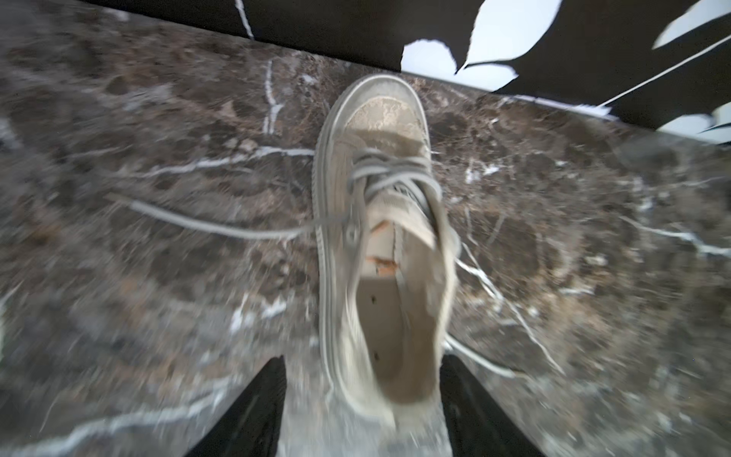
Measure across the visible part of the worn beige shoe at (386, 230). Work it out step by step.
True span ≈ 22.1 cm
Endpoints: (378, 75), (396, 423)
Span in the image = √((396 − 378)² + (423 − 75)²) = 348 px
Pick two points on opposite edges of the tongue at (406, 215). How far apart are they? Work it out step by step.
True span ≈ 3.9 cm
Endpoints: (368, 203), (431, 224)
Span in the image = √((431 − 368)² + (224 − 203)²) = 66 px
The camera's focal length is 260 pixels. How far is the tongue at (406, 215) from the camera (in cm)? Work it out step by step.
Distance from the camera = focal length × true span ÷ span in the image = 260 × 3.9 ÷ 66 = 15.4 cm
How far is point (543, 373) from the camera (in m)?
0.249
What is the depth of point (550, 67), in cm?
28.0
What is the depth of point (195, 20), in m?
0.240
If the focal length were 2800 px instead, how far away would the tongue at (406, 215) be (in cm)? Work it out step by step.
Distance from the camera = focal length × true span ÷ span in the image = 2800 × 3.9 ÷ 66 = 165.5 cm
